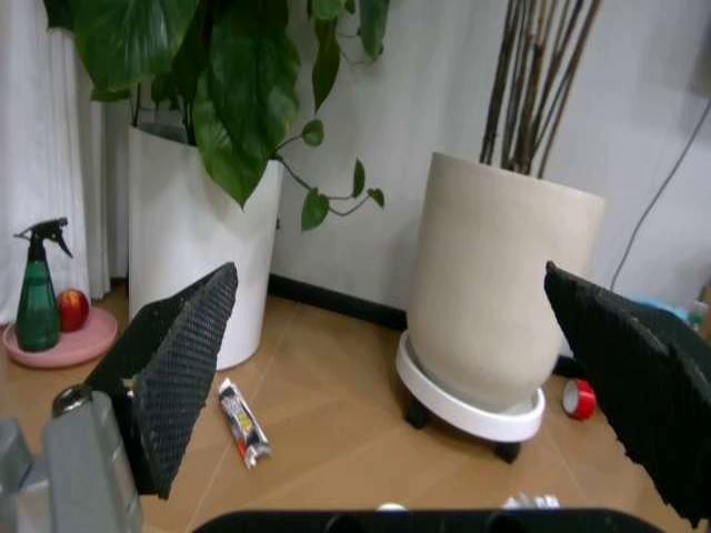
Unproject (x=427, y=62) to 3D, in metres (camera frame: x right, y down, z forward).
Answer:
(0.245, -0.513, 1.181)

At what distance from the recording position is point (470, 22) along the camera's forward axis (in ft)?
3.78

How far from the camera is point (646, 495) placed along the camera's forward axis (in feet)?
2.90

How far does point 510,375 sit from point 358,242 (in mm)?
662

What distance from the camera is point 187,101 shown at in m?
0.79

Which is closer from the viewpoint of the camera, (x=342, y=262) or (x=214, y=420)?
(x=214, y=420)

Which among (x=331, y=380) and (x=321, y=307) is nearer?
(x=331, y=380)

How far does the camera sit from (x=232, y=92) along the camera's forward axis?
693mm

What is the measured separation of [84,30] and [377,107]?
32.88 inches

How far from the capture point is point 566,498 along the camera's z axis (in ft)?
2.66

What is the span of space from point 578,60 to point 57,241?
127.5 cm

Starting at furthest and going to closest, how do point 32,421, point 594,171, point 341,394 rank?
point 594,171
point 341,394
point 32,421

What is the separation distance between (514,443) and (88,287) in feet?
3.74

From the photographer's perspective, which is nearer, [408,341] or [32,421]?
[32,421]

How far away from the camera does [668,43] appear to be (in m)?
1.11

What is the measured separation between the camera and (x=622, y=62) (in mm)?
1131

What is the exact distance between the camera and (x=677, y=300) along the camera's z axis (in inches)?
48.62

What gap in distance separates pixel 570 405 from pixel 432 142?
0.76 metres

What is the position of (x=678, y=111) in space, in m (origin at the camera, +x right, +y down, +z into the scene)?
(1.046, -0.384, 1.147)

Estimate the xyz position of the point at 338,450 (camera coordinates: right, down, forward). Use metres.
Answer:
(-0.032, 0.293, 0.783)

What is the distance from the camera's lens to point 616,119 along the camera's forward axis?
3.817 feet

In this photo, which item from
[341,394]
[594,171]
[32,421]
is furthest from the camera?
[594,171]

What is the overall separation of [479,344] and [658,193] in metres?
0.89
